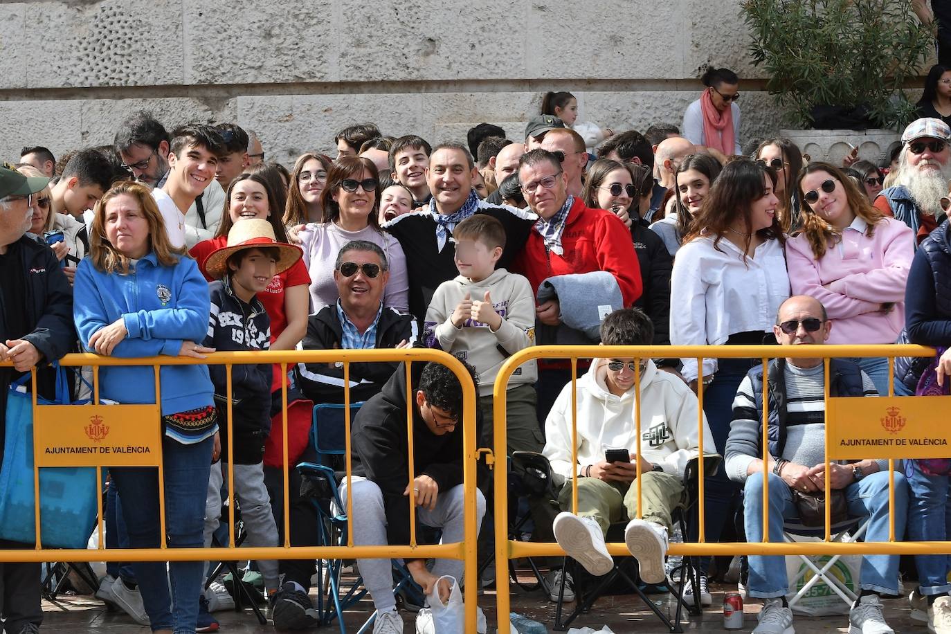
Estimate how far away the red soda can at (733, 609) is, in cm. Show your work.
Endpoints: (732, 593), (733, 629)
Actual span ~ 15.8 cm
Span in pixels = sqrt((733 - 732)**2 + (629 - 593)**2) = 36 px
Focal length ~ 2540 px
Depth = focal length * actual span / span in pixels = 2540 * 15.8 / 36 = 1114.8 cm
